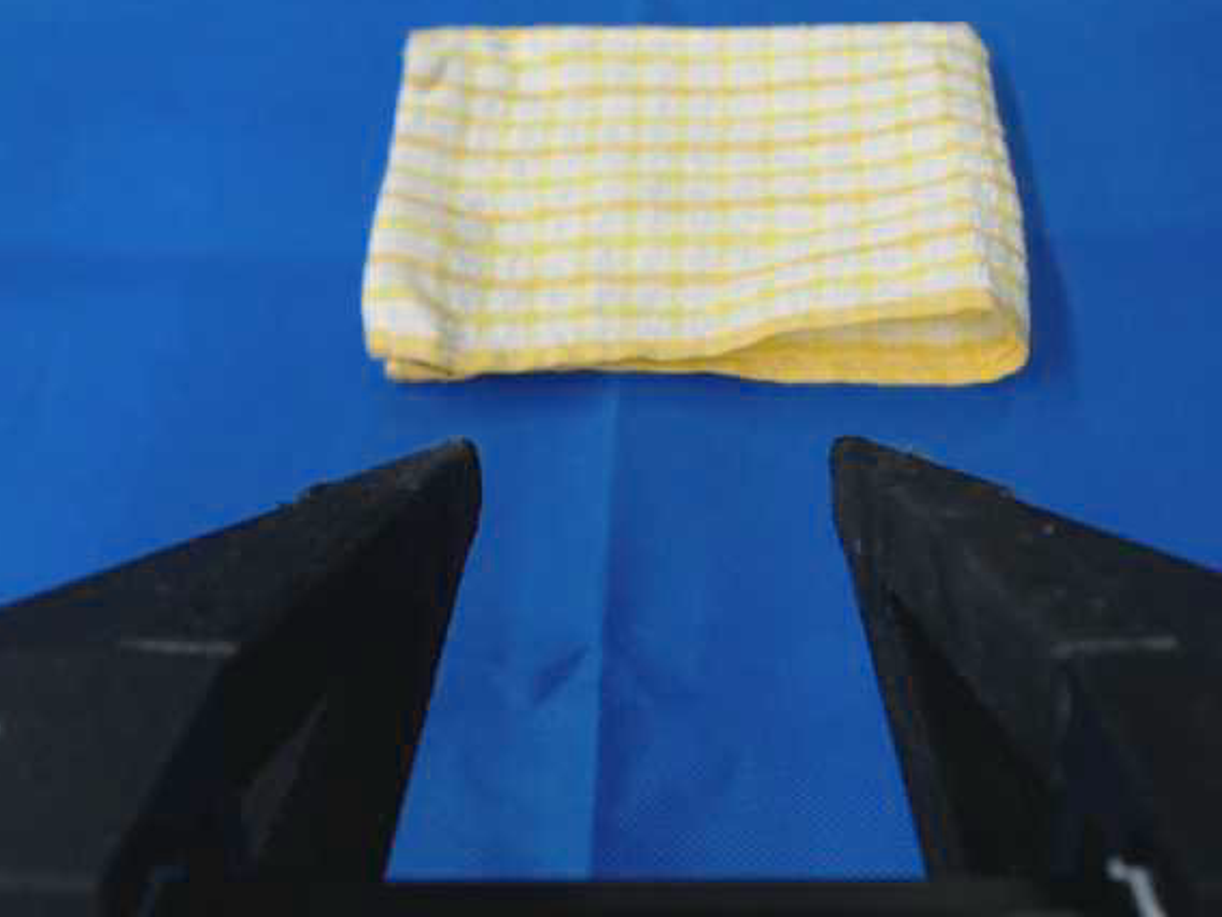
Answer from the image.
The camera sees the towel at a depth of 0.400 metres.
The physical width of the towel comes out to 0.180 metres.
